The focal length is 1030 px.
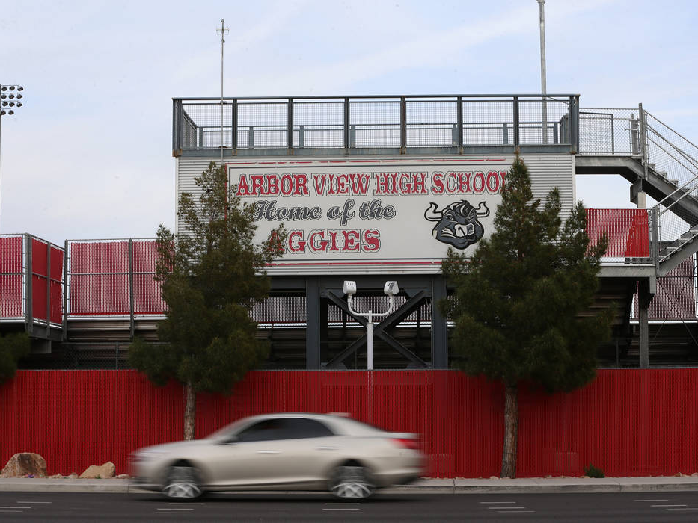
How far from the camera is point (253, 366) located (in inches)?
912

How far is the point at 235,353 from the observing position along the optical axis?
21.8 meters

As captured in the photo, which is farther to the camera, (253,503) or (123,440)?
(123,440)

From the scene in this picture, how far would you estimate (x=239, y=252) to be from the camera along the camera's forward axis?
2261 centimetres

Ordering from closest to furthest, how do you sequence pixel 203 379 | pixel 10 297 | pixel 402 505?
1. pixel 402 505
2. pixel 203 379
3. pixel 10 297

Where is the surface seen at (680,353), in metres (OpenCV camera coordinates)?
(9.92, 2.76, 30.84)

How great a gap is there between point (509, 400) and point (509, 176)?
4.87 metres

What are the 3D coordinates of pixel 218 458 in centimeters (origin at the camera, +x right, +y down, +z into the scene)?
(-213, 322, 1693)

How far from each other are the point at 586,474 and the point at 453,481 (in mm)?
3285

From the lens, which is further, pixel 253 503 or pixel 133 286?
pixel 133 286

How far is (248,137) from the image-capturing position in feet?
88.6

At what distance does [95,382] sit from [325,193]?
7.56 metres

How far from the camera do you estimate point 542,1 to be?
128 feet

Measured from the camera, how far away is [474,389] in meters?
23.2

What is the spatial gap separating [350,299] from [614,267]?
7171 mm

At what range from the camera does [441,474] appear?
2268 centimetres

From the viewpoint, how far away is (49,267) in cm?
2762

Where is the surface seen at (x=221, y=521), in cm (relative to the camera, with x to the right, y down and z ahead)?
(-168, 343, 1367)

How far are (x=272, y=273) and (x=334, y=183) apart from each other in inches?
111

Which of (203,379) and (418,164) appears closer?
(203,379)

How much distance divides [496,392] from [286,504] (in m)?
8.05

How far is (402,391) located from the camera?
907 inches

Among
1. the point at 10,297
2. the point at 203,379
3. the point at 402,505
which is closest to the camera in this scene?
the point at 402,505
